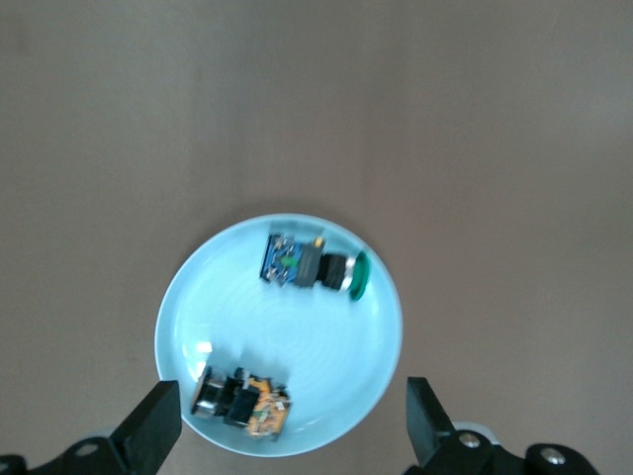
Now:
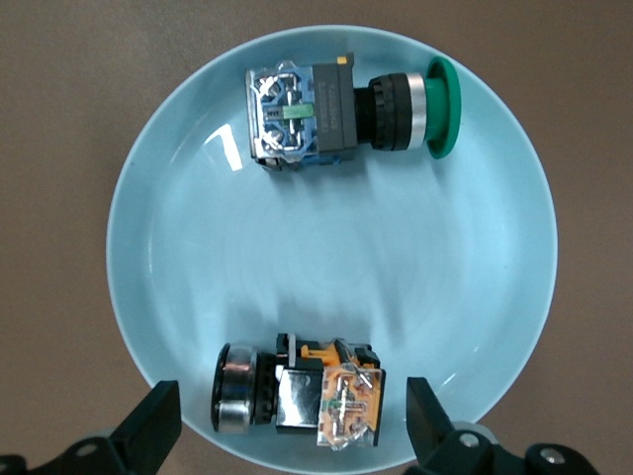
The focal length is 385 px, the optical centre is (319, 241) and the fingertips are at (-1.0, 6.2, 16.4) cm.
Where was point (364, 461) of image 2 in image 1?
[265, 449]
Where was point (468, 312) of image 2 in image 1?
[344, 380]
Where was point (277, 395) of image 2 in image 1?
[231, 402]
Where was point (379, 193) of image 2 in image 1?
[316, 306]
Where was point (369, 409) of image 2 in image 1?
[278, 421]
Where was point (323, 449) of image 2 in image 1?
[245, 438]
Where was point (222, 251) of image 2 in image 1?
[221, 313]
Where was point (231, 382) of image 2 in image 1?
[210, 390]
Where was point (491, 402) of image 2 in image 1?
[338, 433]
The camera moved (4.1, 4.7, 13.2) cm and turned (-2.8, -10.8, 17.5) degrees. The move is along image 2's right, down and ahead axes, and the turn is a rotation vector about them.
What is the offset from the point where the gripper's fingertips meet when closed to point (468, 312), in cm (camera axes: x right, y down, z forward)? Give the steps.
Same point in image 1: (344, 380)
Lens distortion: small, but the point shifts too little to triangulate reliably
Depth by eye: about 17.6 cm
Right of the camera = (x - centre x) * depth / focal length = (468 - 319) * 17.6 / 385 = 6.8 cm
Down from the camera = (y - centre y) * depth / focal length = (312 - 241) * 17.6 / 385 = 3.2 cm
Offset = (right, down, depth) - fingertips = (6.8, 3.2, 17.6) - (-1.0, 6.2, 16.4) = (7.8, -3.0, 1.2) cm
Between the fingers? no
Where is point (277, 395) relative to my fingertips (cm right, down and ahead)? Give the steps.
Same point in image 1: (231, 402)
Lens distortion: small
Corrected for the turn = (231, 402) rotated by (2.8, 10.8, -17.5) degrees = (352, 386)
Disparity in x = 352 - 277 = 75 px
Pixels from centre = 352 - 319 = 33 px
Depth = (focal length * move right - pixels from centre * move ahead) / disparity = (385 * 4.1 - 33 * 13.2) / 75 = (1578.5 - 435.6) / 75 = 1142.9 / 75 = 15.2 cm
Right of the camera = (x - centre x) * depth / focal length = (277 - 319) * 15.2 / 385 = -1.7 cm
Down from the camera = (y - centre y) * depth / focal length = (395 - 241) * 15.2 / 385 = 6.1 cm
Offset = (right, down, depth) - fingertips = (-1.7, 6.1, 15.2) - (-1.0, 6.2, 16.4) = (-0.7, -0.1, -1.2) cm
Between the fingers? yes
